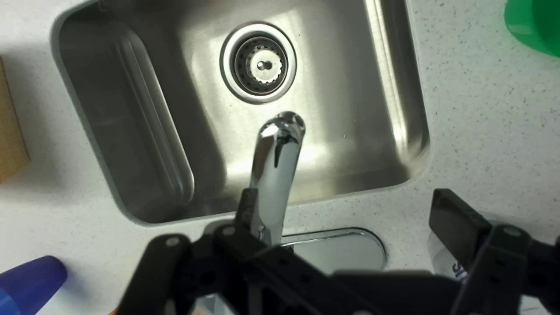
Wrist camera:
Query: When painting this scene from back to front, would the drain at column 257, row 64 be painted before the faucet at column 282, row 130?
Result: Yes.
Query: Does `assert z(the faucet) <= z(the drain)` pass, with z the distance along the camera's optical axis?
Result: Yes.
